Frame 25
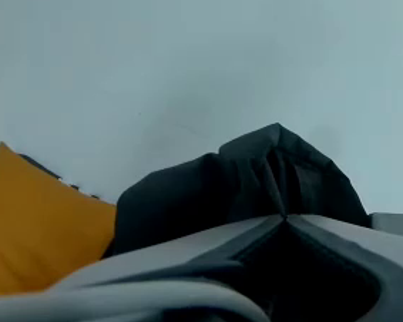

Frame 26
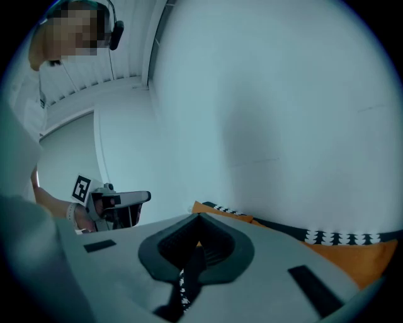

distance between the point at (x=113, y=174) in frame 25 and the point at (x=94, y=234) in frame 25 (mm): 183
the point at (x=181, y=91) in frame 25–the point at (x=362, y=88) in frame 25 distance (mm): 590
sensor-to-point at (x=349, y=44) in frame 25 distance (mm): 511
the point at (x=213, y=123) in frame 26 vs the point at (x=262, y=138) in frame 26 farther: point at (x=213, y=123) in frame 26
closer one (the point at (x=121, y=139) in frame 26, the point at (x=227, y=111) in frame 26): point at (x=227, y=111) in frame 26
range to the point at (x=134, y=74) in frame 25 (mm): 560
